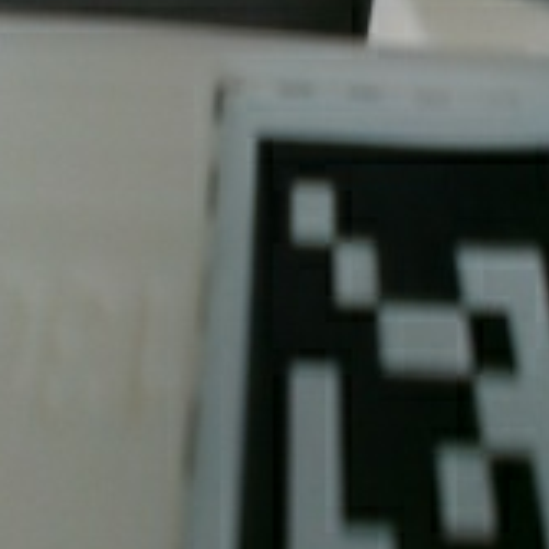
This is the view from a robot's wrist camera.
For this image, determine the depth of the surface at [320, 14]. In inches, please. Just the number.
10.1
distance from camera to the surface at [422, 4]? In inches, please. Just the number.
9.6
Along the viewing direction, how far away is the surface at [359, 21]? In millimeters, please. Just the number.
260
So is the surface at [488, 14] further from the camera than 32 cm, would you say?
no
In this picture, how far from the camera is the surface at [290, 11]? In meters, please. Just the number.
0.256
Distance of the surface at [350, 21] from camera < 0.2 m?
no
